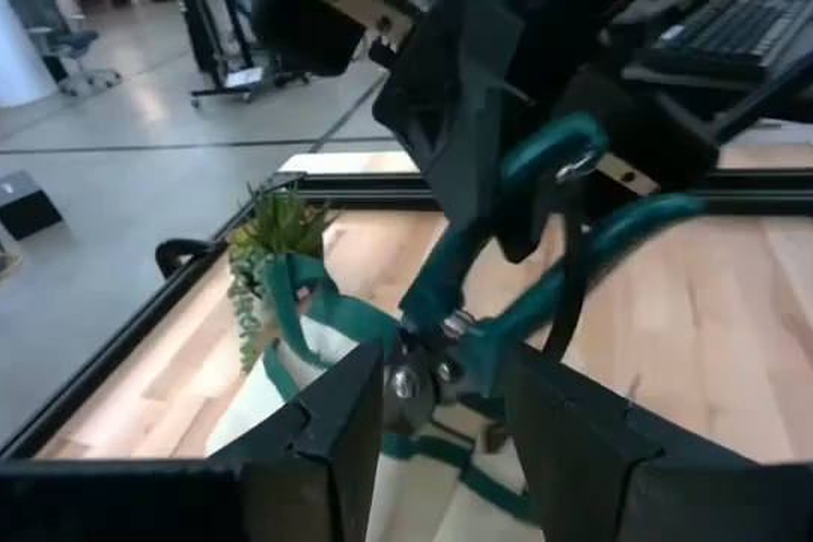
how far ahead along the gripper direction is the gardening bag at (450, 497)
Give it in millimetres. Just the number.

167

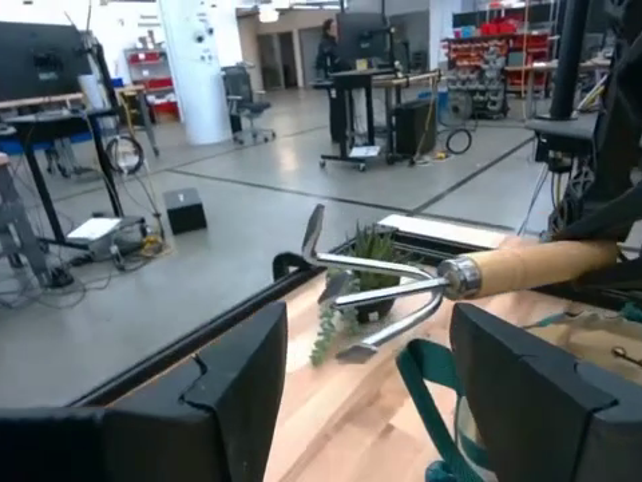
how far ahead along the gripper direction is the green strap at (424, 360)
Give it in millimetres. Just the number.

153

